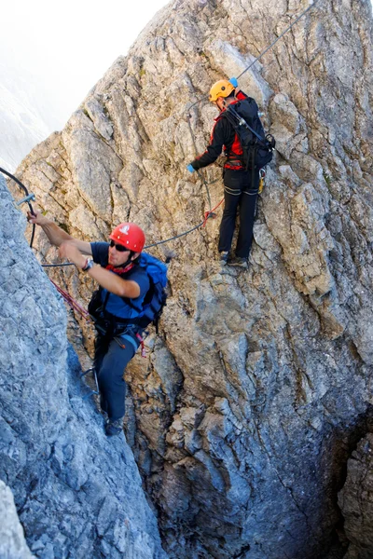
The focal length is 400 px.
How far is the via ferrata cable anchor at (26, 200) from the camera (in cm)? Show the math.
Endpoints: (15, 204), (34, 195)
True size ≈ 29.2 cm
Size in pixels = √((34 − 15)² + (204 − 195)²) = 21 px
Depth = focal length × true size / size in pixels = 400 × 29.2 / 21 = 556.2 cm
